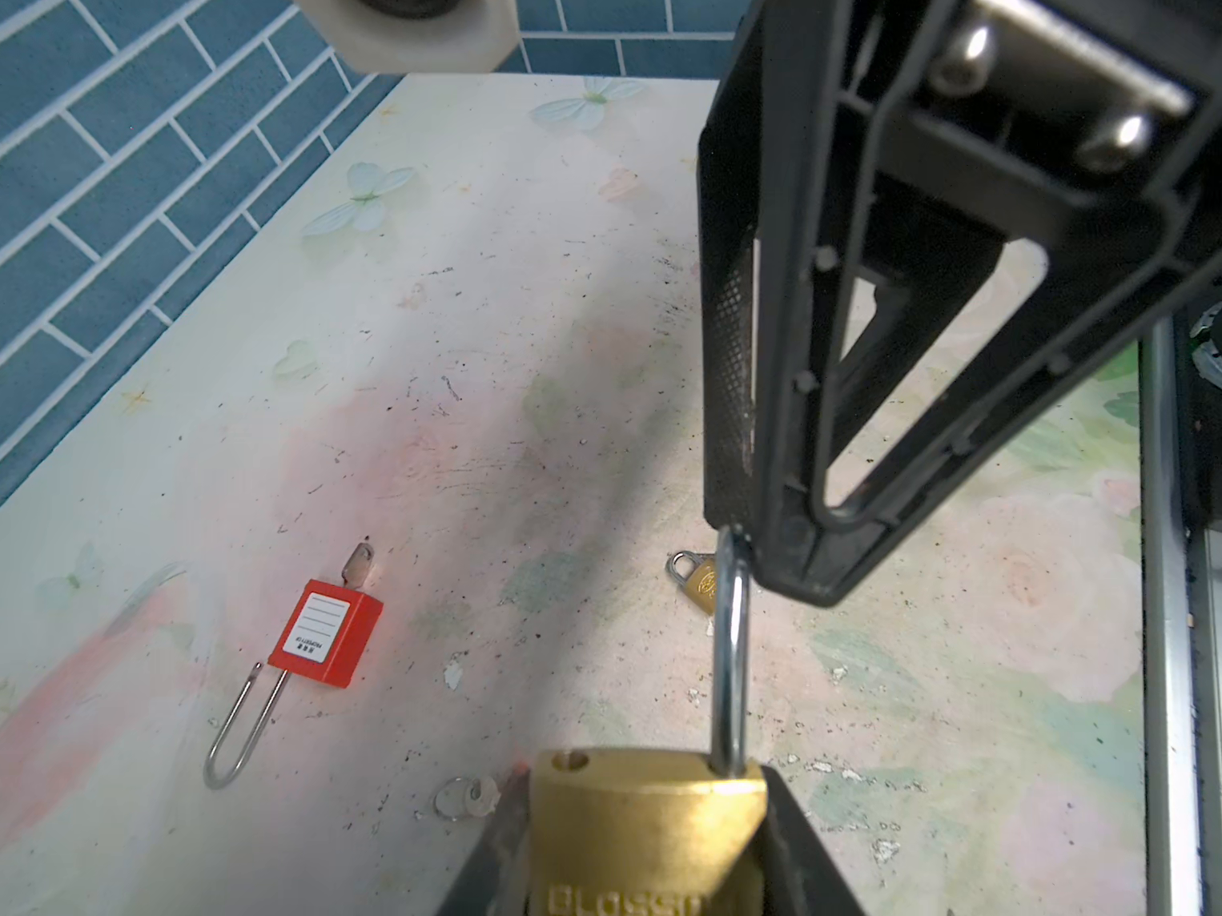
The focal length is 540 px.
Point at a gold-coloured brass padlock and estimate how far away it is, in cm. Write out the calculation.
Pixel: (643, 829)
Opposite edges: (531, 832), (754, 832)
Size in the image = 754 - 531 = 223 px
Actual size ~ 3.3 cm
Distance from the camera = focal length * actual size / size in the image = 540 * 3.3 / 223 = 8.0 cm
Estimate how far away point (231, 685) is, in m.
0.304
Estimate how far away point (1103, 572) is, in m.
0.259
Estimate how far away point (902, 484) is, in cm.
8.3
